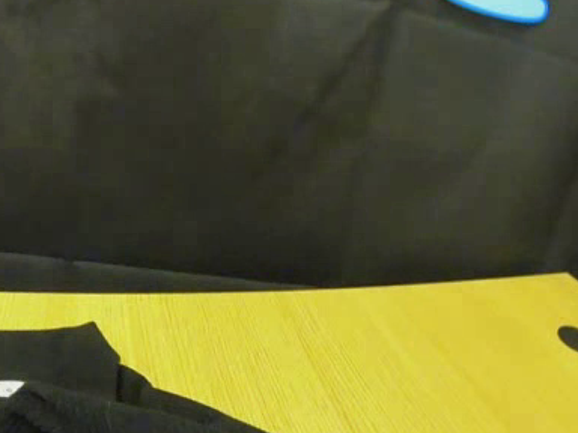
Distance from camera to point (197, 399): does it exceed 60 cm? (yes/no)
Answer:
No
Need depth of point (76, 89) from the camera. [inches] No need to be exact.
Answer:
Approx. 16 in
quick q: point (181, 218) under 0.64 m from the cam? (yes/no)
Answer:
Yes
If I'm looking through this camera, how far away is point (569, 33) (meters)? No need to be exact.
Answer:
Approx. 0.45 m
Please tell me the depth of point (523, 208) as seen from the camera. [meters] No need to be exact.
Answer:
Approx. 0.52 m
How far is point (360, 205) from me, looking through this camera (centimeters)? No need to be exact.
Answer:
Approx. 49 cm
